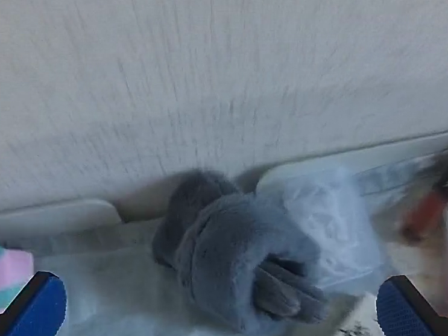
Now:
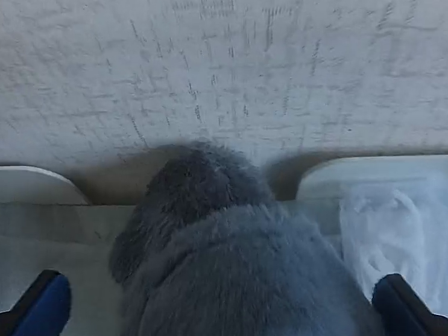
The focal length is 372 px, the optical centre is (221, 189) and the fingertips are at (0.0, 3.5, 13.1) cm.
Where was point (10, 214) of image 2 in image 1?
[65, 239]
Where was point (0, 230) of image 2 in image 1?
[59, 251]
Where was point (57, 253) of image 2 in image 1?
[107, 257]
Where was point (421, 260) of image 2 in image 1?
[340, 219]
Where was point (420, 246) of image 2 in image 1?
[338, 211]
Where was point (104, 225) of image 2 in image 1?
[137, 234]
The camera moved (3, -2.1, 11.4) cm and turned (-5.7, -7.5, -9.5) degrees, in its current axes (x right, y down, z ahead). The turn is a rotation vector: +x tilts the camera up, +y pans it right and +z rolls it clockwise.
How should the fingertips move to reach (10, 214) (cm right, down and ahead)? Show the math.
In image 1: (65, 239)
Lens distortion: too large to triangulate
Depth ≈ 20.5 cm
Right of the camera ≈ -13.2 cm
Down from the camera ≈ 1.6 cm
From the fingertips = (right, down, depth) − fingertips = (-13.2, 1.6, 20.5) − (0.0, 3.5, 13.1) = (-13.2, -1.9, 7.4) cm
Is that point where the fingertips would close? no
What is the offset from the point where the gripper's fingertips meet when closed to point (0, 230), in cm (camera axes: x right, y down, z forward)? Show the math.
In image 1: (59, 251)
Lens distortion: too large to triangulate
Depth ≈ 20.0 cm
Right of the camera ≈ -13.7 cm
Down from the camera ≈ 2.5 cm
From the fingertips = (right, down, depth) − fingertips = (-13.7, 2.5, 20.0) − (0.0, 3.5, 13.1) = (-13.7, -1.0, 6.9) cm
Is that point where the fingertips would close? no
